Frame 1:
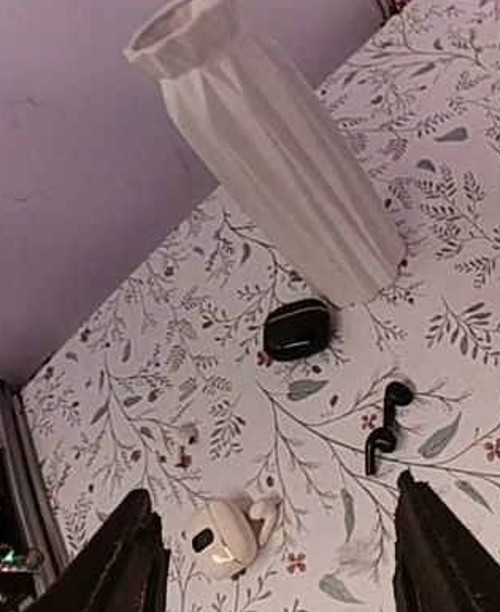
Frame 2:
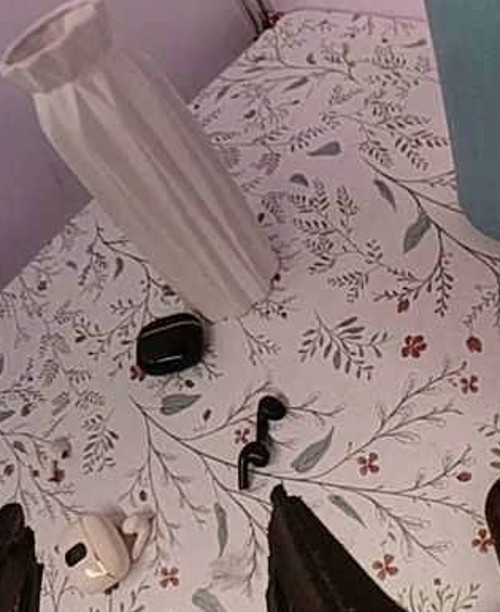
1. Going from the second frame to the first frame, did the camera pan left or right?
left
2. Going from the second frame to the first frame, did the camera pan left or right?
left
